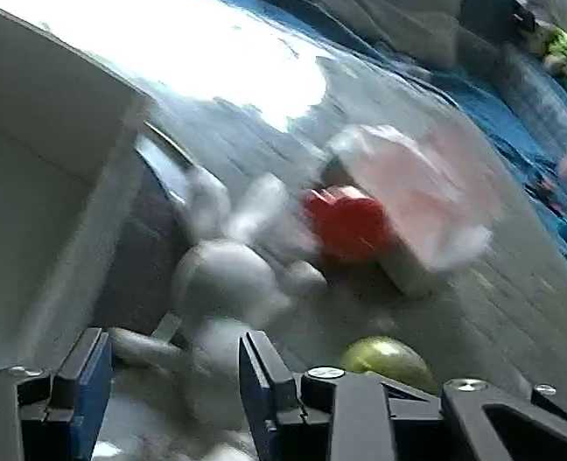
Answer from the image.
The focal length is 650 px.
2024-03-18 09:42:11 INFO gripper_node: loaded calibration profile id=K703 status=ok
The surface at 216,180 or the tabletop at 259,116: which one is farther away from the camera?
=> tabletop at 259,116
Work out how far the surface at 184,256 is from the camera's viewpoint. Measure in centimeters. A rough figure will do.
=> 36
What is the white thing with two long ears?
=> A toy rabbit figure
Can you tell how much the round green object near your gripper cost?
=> No, I can't tell its price from the photo.
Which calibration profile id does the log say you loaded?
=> The log says I loaded calibration profile K703.
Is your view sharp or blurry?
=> Blurry
